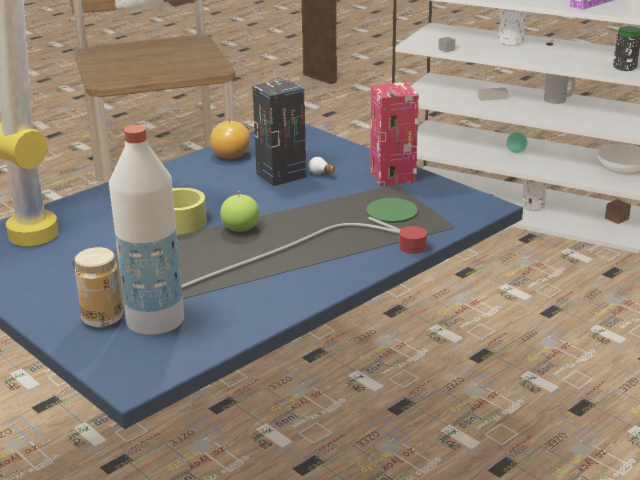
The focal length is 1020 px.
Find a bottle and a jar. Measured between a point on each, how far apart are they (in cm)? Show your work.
Bottle: at (146, 237), depth ≈ 145.0 cm
Jar: at (98, 287), depth ≈ 150.6 cm
Gap in the image plane ≈ 10.9 cm
Depth gap = 150.6 − 145.0 = 5.6 cm
Total distance = √(gap in the image plane² + depth gap²) = √(10.9² + 5.6²) = 12.3 cm
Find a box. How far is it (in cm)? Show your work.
Location: (394, 133)
Edges: (393, 183), (395, 83)
Size in pixels = √((395 − 393)² + (183 − 83)²) = 100 px
Physical size ≈ 19.1 cm
Distance from the camera = focal length × physical size ÷ size in pixels = 1020 × 19.1 ÷ 100 = 194.8 cm
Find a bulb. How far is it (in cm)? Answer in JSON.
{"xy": [320, 166], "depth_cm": 200.4}
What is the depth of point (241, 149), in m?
2.068
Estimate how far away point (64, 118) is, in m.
3.971
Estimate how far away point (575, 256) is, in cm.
294.4
